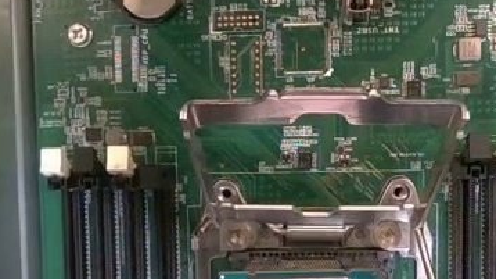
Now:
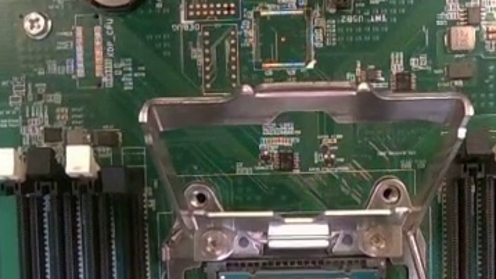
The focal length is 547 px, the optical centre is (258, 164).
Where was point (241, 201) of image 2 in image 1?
[263, 197]
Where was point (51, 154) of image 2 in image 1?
[93, 153]
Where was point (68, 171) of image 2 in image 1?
[108, 168]
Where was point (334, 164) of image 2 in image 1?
[349, 164]
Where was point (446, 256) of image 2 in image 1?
[451, 249]
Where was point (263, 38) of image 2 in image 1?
[285, 47]
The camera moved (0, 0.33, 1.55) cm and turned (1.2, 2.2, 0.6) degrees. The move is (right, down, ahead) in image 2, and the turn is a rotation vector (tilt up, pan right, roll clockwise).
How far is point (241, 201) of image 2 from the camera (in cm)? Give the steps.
In image 1: (263, 197)
Lens distortion: small
Without the rotation = (263, 197) rotated by (-1.2, -2.2, -0.6) degrees = (242, 209)
Shift in y = 209 - 201 = 8 px, too small to triangulate
Estimated depth ≈ 16.3 cm
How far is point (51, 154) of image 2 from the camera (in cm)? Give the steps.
In image 1: (93, 153)
Lens distortion: small
Without the rotation = (93, 153) rotated by (-1.2, -2.2, -0.6) degrees = (70, 166)
Shift in x = 70 - 51 = 19 px
Pixels from centre = 70 - 258 = -188 px
Depth = (focal length × move right - pixels from centre × move ahead) / shift = (547 × 0 - (-188) × 1.55) / 19 = (0 - (-291.4)) / 19 = 291.4 / 19 = 15.3 cm
